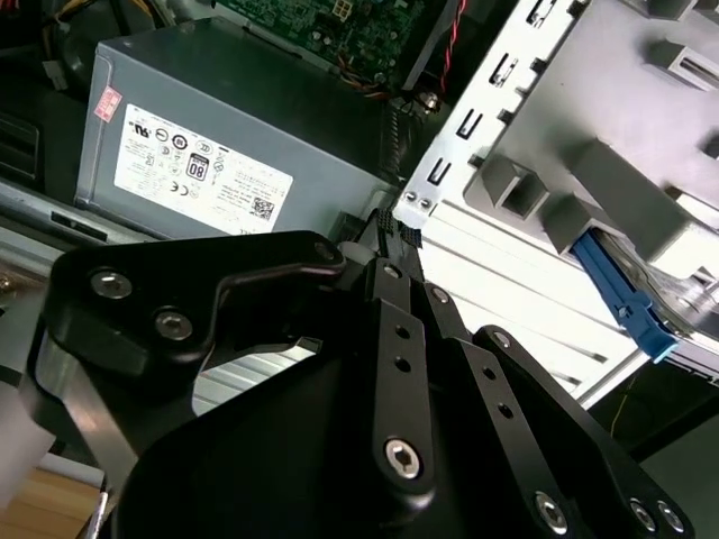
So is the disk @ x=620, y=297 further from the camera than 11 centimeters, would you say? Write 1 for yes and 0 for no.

1

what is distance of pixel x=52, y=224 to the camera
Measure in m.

0.214 meters

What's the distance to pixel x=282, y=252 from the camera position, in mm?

104 millimeters

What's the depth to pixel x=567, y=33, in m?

0.300 meters

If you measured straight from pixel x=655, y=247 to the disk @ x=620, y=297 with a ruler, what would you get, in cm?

5.8 centimeters

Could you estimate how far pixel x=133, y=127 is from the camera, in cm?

19.5 centimeters

